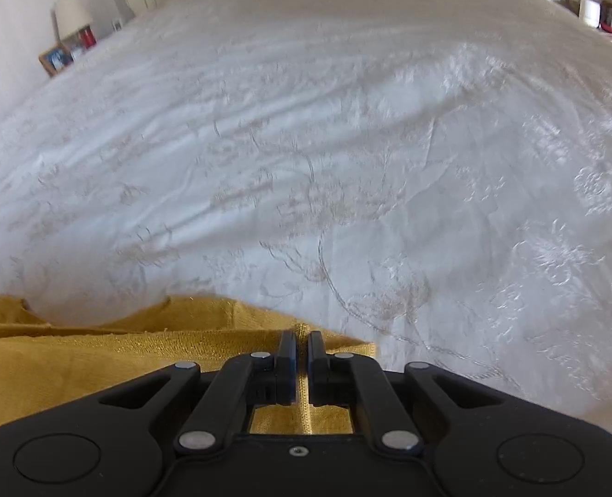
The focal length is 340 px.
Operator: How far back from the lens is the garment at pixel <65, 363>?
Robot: 0.196m.
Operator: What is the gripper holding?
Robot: Mustard-yellow fabric
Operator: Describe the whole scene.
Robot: A pale, shiny bedspread with a raised floral pattern fills most of the view. In front, a black gripper has its fingers closed on a mustard-yellow cloth. A lamp and a picture frame are partly visible in the top left corner.
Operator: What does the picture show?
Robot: A black two-fingered gripper is at a piece of mustard-yellow cloth on a bed with a pale, floral-patterned cover.
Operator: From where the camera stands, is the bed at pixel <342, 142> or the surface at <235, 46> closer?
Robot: The bed at pixel <342, 142>.
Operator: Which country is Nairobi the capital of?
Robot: Kenya
